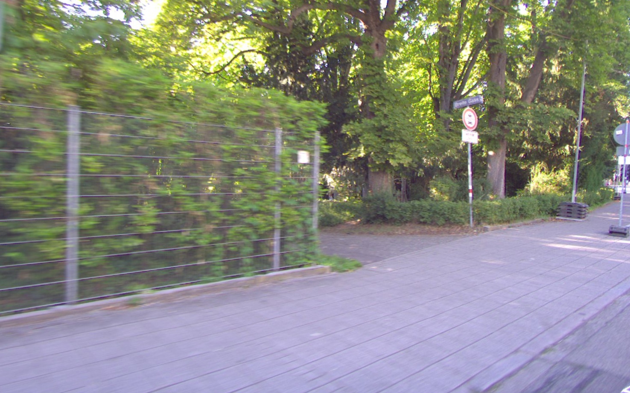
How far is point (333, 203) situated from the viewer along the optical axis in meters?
15.6

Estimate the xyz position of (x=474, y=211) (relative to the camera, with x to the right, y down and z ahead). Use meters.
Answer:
(4.27, 0.38, 11.59)

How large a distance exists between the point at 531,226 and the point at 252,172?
9.35m

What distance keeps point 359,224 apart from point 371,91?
14.4 ft

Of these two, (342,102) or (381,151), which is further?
(342,102)

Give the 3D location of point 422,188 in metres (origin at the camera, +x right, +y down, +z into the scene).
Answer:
(5.20, -0.40, 20.86)

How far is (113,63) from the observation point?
4411 mm

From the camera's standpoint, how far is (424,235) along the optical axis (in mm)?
10805

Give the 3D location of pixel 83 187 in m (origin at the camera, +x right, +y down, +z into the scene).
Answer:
(-2.66, -0.10, 4.75)

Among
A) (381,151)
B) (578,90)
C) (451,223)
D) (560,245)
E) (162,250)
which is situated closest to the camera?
(162,250)

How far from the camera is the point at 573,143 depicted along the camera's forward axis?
61.6ft

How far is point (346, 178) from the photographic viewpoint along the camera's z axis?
15597 millimetres

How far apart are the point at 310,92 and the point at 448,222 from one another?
25.3 ft

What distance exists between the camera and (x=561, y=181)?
1941 centimetres

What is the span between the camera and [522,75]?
1989cm

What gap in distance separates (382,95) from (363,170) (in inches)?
174

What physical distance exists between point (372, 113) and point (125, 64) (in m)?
11.5

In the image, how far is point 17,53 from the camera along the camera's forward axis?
4.39 m

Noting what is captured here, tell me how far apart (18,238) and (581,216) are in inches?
637

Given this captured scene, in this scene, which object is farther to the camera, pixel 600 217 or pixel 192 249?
pixel 600 217

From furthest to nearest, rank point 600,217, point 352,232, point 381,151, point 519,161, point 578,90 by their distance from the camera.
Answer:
point 519,161 > point 578,90 > point 600,217 > point 381,151 > point 352,232

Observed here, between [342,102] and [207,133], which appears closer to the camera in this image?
[207,133]

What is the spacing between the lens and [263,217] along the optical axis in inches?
222
